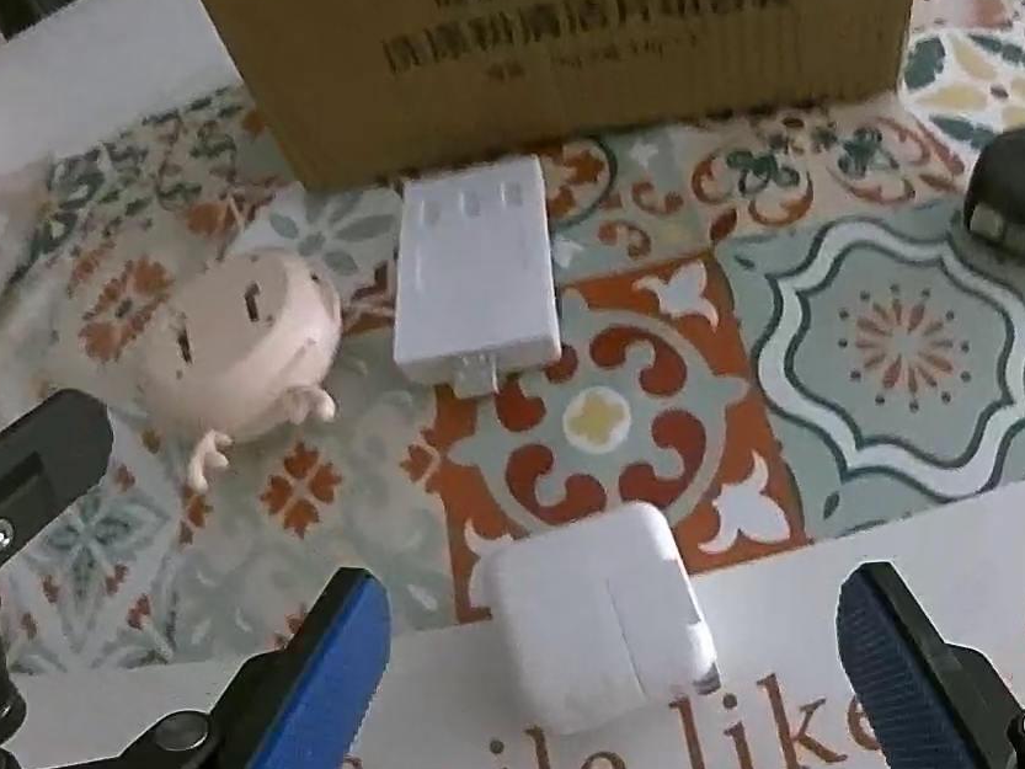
Edge to edge, the white square charger block at x=602, y=628 spans 4.2 centimeters.
From the camera's viewpoint, the farther of the white square charger block at x=602, y=628 and the patterned tile-print cloth is the patterned tile-print cloth.
